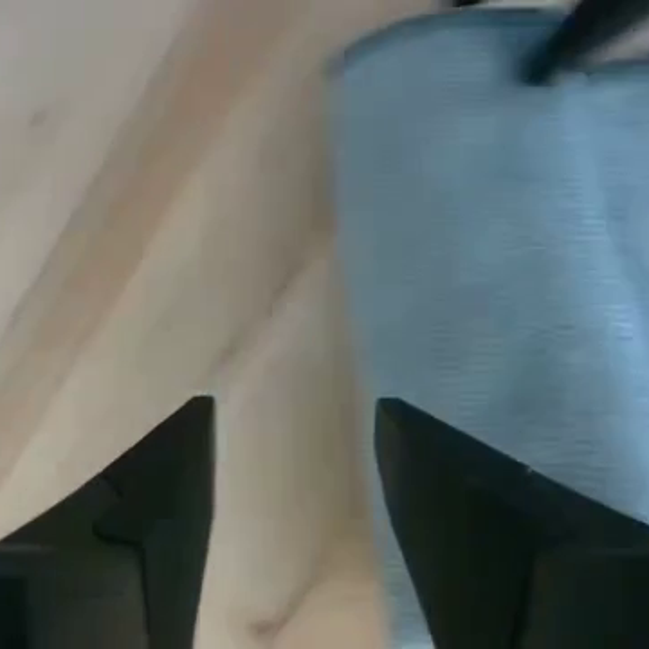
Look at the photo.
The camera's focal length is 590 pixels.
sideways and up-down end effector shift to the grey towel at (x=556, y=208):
6.0 cm to the right; 3.4 cm up
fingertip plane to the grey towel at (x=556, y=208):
4.3 cm
